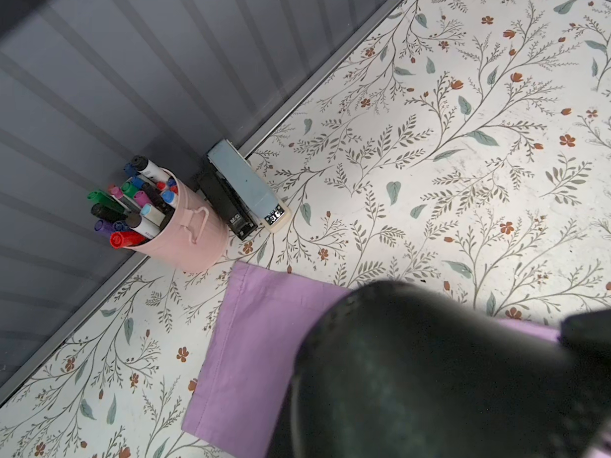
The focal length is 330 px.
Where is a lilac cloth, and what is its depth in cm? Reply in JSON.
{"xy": [274, 303], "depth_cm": 40.7}
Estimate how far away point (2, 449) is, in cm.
43.2
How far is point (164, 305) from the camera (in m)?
0.452
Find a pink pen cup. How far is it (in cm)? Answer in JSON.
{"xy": [189, 243], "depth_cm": 39.6}
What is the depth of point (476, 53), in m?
0.479
